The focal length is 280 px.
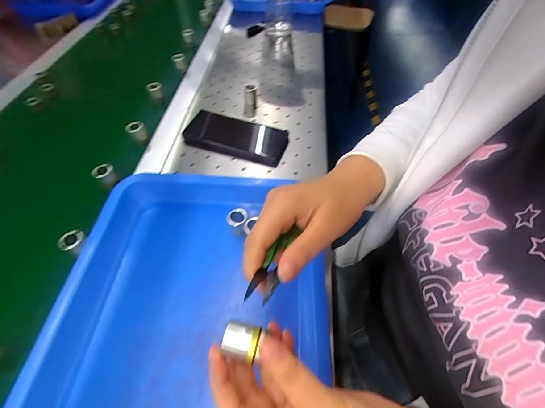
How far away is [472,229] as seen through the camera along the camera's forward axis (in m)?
0.190

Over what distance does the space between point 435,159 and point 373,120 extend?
1566mm

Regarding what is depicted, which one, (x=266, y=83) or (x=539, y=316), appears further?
(x=266, y=83)

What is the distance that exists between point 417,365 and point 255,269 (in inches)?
8.44

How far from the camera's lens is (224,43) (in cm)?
64.6

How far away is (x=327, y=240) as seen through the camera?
0.203 m

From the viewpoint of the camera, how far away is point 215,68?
577 millimetres

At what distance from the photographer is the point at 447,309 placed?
0.187 meters

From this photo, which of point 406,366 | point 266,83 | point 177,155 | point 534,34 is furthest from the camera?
point 266,83

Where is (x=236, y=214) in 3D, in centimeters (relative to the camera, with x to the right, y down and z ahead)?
(-4.3, 1.3, 33.0)

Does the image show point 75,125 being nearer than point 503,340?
No

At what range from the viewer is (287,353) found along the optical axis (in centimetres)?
16.9

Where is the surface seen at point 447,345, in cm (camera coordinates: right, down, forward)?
(11.6, 9.4, 18.4)

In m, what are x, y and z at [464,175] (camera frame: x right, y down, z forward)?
(0.136, -0.020, 0.196)

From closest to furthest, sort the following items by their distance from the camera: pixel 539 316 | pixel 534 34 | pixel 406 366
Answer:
pixel 539 316, pixel 534 34, pixel 406 366

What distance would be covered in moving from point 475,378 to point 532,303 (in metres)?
0.057

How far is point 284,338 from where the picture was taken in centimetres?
19.5

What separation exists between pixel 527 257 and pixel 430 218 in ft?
0.196

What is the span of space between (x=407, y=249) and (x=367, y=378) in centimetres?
21.9

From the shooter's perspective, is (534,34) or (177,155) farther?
(177,155)

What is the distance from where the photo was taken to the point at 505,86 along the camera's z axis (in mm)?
177

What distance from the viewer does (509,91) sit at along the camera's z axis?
0.575 feet

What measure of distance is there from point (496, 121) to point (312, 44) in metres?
0.600
